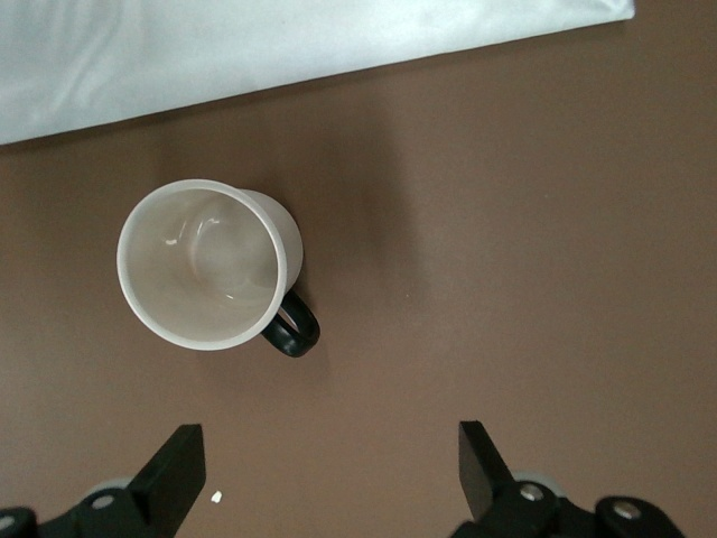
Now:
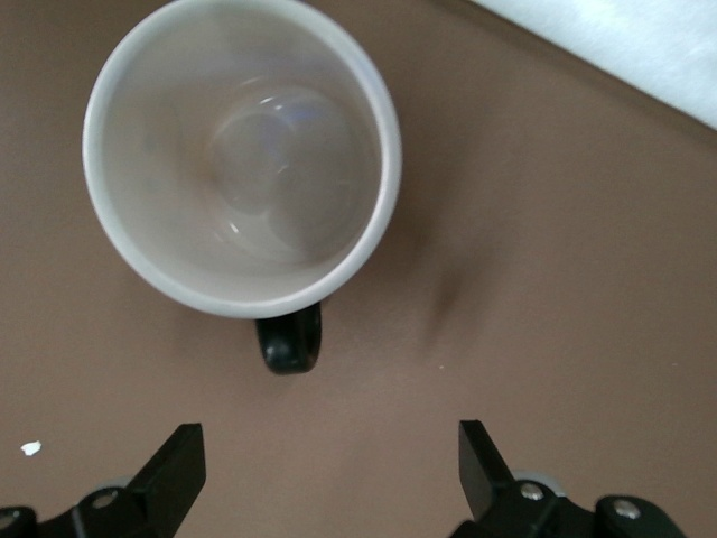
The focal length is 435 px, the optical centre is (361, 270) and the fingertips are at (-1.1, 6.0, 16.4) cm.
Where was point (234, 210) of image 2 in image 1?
[228, 287]
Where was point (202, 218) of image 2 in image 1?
[212, 303]
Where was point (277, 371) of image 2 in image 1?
[298, 355]
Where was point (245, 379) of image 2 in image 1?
[304, 380]
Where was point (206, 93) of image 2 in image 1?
[170, 243]
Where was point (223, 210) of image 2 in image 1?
[221, 291]
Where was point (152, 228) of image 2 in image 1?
[187, 323]
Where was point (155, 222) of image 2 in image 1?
[187, 320]
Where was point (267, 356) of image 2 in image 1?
[286, 351]
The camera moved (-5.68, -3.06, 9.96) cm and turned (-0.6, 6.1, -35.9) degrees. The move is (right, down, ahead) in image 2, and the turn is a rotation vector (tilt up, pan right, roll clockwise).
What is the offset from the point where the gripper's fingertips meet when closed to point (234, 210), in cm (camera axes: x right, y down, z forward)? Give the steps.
Same point in image 1: (228, 287)
Lens distortion: small
With the camera's turn undone = (228, 287) rotated by (0.6, -6.1, 35.9) degrees = (196, 184)
Parallax in x = 196 - 234 = -38 px
Pixels from centre = 196 - 361 = -165 px
Depth = (focal length * move right - pixels from centre * move ahead) / parallax = (435 * (-5.68) - (-165) * 9.96) / (-38) = (-2470.8 - (-1643.4)) / (-38) = -827.4 / (-38) = 21.8 cm
Right of the camera = (x - centre x) * depth / focal length = (234 - 361) * 21.8 / 435 = -6.4 cm
Down from the camera = (y - centre y) * depth / focal length = (210 - 270) * 21.8 / 435 = -3.0 cm
From the fingertips = (right, down, depth) - fingertips = (-6.4, -3.0, 21.8) - (-1.1, 6.0, 16.4) = (-5.3, -9.0, 5.4) cm
Between the fingers? no
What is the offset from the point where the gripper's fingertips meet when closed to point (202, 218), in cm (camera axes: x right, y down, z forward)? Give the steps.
Same point in image 1: (212, 303)
Lens distortion: small
With the camera's turn undone = (212, 303) rotated by (0.6, -6.1, 35.9) degrees = (172, 188)
Parallax in x = 172 - 202 = -30 px
Pixels from centre = 172 - 361 = -189 px
Depth = (focal length * move right - pixels from centre * move ahead) / parallax = (435 * (-5.68) - (-189) * 9.96) / (-30) = (-2470.8 - (-1882.44)) / (-30) = -588.36 / (-30) = 19.6 cm
Right of the camera = (x - centre x) * depth / focal length = (202 - 361) * 19.6 / 435 = -7.2 cm
Down from the camera = (y - centre y) * depth / focal length = (218 - 270) * 19.6 / 435 = -2.3 cm
From the fingertips = (right, down, depth) - fingertips = (-7.2, -2.3, 19.6) - (-1.1, 6.0, 16.4) = (-6.1, -8.3, 3.2) cm
Between the fingers? no
